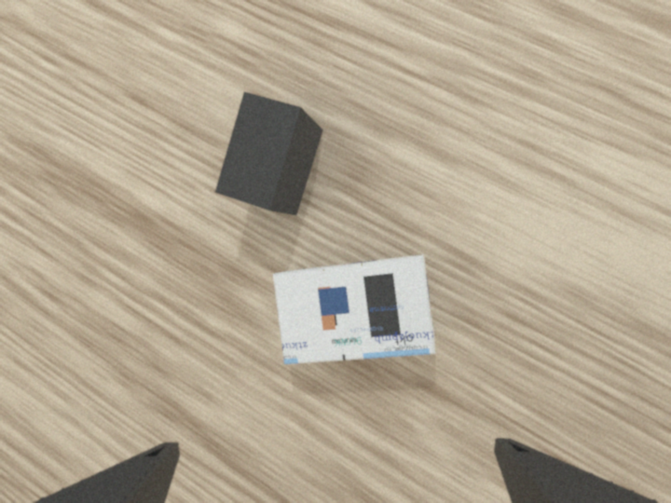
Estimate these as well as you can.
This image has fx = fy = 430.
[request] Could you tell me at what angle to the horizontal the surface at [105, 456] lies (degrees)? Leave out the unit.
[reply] 0
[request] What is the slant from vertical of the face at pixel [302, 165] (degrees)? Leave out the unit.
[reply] 0
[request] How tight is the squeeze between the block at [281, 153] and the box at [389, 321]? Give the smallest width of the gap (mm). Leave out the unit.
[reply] 28
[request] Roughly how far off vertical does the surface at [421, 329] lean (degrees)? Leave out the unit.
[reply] 90
